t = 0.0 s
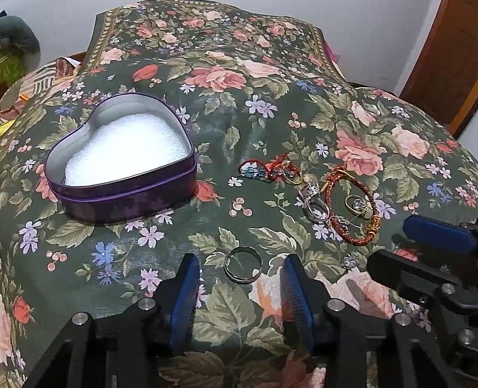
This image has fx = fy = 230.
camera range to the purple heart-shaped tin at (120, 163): 12.9cm.
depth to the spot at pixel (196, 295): 10.4cm.
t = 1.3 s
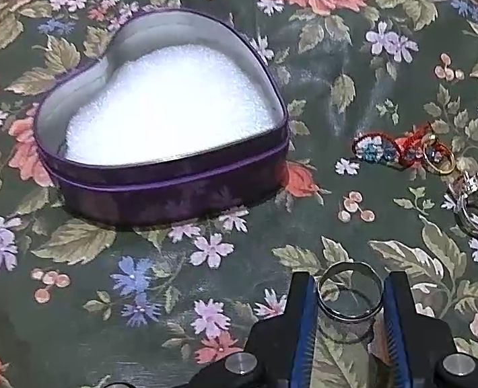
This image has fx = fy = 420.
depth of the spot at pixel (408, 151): 18.1cm.
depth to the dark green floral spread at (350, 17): 19.9cm.
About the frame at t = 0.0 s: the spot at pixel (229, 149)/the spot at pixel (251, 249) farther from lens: The spot at pixel (229, 149).
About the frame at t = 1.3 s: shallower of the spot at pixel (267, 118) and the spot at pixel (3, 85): The spot at pixel (267, 118).
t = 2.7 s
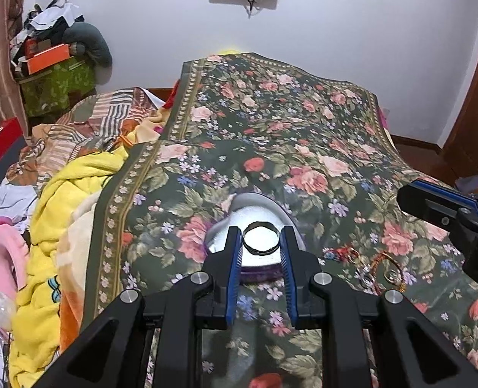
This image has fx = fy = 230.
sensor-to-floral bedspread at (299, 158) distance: 34.0cm.
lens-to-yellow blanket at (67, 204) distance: 31.1cm.
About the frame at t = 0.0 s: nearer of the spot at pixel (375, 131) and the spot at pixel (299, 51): The spot at pixel (375, 131).
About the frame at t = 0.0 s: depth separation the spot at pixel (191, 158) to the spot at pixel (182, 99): 5.9cm.
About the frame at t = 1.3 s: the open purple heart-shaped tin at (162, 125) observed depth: 15.7cm.
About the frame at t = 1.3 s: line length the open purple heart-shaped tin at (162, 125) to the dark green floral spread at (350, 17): 11.7cm.
